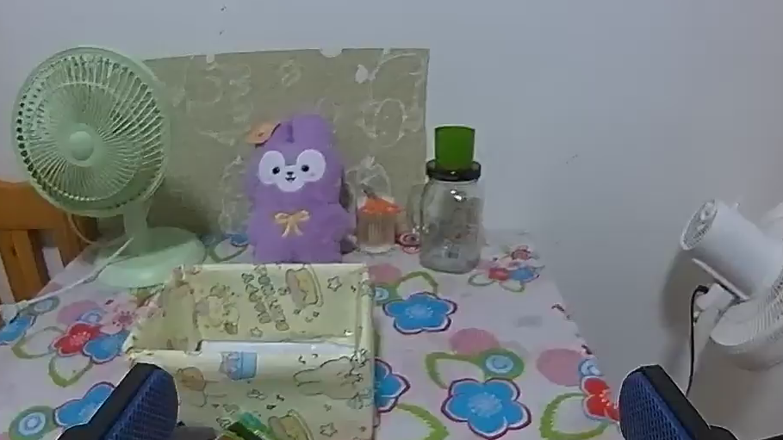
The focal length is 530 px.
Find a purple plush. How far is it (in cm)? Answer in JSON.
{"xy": [299, 220], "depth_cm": 68.6}
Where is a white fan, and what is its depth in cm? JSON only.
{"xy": [782, 270], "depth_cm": 63.6}
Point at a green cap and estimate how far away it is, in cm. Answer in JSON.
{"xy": [452, 138], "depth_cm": 65.5}
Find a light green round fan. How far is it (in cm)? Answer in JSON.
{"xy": [93, 130], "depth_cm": 53.8}
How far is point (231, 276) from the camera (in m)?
0.51
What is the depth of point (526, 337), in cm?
56.2
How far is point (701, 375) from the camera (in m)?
0.97
